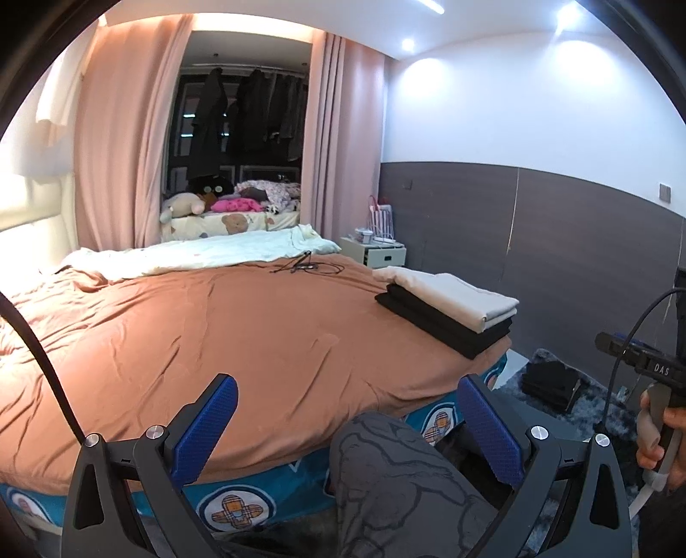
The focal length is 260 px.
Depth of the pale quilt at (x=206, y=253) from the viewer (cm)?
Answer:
122.4 cm
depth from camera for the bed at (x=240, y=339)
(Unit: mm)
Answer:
610 mm
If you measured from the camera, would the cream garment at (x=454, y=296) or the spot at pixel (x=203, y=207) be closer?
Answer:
the cream garment at (x=454, y=296)
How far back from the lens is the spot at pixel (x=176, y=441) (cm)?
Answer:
6.4 cm
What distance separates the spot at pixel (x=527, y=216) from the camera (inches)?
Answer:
50.0 in
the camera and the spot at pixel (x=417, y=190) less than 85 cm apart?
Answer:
no
